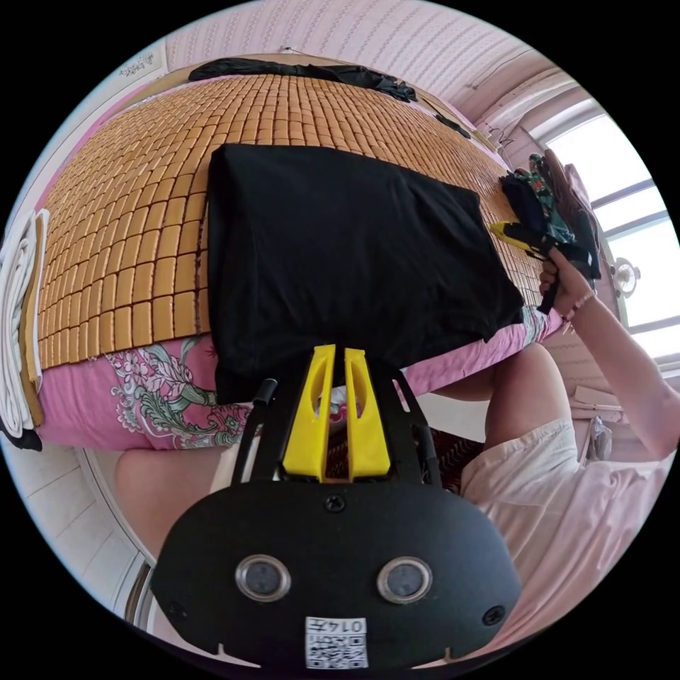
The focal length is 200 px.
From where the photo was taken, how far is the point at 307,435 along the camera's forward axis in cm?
7.0

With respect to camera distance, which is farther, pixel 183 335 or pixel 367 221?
pixel 367 221

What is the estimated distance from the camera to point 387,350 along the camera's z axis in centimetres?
21.6

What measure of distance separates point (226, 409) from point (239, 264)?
137mm

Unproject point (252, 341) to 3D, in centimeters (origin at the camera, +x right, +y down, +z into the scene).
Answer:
(-7.8, -0.5, 16.1)

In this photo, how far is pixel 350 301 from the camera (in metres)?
0.20

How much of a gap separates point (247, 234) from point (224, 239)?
0.083ft

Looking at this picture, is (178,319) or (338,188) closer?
(178,319)

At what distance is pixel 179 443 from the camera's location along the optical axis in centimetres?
16.4

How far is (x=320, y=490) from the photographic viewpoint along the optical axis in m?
0.05

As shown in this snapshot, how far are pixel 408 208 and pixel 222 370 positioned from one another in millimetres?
326

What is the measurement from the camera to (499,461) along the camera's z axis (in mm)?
240

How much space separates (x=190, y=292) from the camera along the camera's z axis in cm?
15.8

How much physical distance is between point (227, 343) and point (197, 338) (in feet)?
0.14

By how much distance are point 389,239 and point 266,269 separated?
0.514 feet

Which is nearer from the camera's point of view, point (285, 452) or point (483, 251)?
point (285, 452)

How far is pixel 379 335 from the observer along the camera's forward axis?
21.2cm

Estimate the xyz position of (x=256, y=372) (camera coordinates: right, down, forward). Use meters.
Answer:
(-0.075, 0.022, 0.161)

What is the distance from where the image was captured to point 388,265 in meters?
0.22

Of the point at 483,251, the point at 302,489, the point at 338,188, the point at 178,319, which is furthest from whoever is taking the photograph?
the point at 483,251

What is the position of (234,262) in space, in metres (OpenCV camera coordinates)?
(-0.100, -0.078, 0.159)

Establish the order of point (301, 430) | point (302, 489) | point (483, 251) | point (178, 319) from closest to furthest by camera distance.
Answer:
point (302, 489) → point (301, 430) → point (178, 319) → point (483, 251)

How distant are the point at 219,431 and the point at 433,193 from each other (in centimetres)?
48.8
